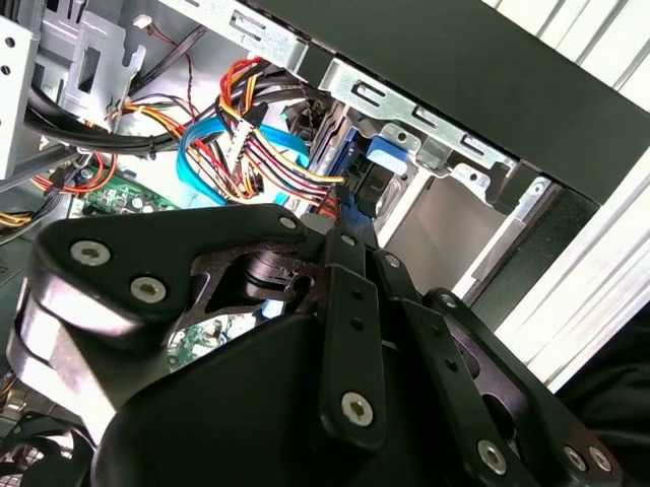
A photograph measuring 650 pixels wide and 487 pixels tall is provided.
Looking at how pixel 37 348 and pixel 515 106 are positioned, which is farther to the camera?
pixel 515 106

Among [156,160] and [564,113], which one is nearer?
[564,113]

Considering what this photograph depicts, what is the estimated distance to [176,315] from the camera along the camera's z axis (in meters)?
0.069

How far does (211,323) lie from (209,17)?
0.293 metres

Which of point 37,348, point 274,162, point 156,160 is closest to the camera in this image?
point 37,348

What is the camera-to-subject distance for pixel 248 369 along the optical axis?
0.070m

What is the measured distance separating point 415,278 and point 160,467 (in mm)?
243

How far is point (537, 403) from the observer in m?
0.090

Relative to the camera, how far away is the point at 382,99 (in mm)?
147

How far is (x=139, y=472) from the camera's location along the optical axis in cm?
4.9

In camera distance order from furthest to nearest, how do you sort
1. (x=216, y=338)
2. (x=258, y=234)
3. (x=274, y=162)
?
(x=216, y=338) > (x=274, y=162) > (x=258, y=234)

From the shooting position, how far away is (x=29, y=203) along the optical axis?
33.0 cm

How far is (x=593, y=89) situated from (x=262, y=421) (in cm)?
15.7

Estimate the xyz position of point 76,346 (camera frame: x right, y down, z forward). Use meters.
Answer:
(-0.040, 0.017, 0.065)

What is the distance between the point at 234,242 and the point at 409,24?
0.097 m

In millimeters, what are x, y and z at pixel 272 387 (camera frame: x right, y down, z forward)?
(-9, 25, 69)

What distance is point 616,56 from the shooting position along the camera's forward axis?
30.0 cm

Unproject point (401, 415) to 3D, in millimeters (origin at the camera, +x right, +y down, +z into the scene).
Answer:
(15, 33, 76)

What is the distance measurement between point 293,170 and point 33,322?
112 millimetres

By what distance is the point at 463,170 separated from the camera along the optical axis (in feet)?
0.558

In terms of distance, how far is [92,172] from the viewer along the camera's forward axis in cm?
31.3

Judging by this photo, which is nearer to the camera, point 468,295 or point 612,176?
point 612,176

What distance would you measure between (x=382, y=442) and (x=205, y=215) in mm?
63
